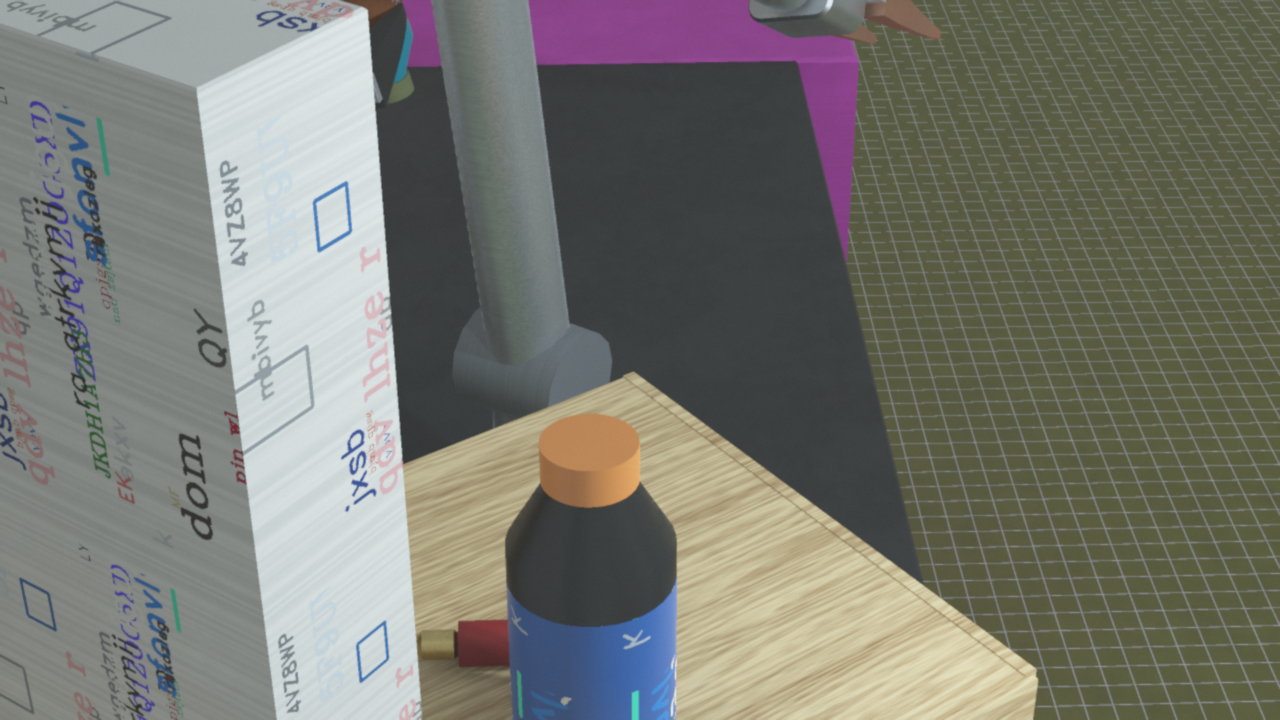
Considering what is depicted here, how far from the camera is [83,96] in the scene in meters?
0.447

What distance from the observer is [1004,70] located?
3735 millimetres

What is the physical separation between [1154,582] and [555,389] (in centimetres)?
148.5

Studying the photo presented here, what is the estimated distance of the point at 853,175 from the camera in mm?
3383

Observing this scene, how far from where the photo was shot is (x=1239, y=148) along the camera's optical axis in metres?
3.465

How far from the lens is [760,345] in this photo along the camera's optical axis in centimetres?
144.1

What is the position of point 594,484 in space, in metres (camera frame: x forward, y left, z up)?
(0.598, 0.013, -0.036)

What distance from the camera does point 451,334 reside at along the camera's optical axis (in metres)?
1.454

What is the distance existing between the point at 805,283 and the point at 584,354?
0.362m

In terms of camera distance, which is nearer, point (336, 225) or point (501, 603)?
point (336, 225)

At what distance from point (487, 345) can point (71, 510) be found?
0.670 metres

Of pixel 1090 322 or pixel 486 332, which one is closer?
pixel 486 332

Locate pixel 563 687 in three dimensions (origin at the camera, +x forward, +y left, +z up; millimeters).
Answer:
(626, 23, -100)

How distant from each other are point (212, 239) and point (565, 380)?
29.16 inches

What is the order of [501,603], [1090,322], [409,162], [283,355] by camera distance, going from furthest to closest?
[1090,322] > [409,162] > [501,603] > [283,355]

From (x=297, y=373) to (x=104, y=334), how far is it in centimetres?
4.7

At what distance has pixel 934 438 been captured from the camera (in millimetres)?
2736

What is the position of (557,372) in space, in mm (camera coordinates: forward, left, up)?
(1171, 47, -7)

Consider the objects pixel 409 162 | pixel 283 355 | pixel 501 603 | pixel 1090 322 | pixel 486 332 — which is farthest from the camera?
pixel 1090 322

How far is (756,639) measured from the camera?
2.353ft

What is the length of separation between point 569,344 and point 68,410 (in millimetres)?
677

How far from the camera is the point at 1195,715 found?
2.277 m
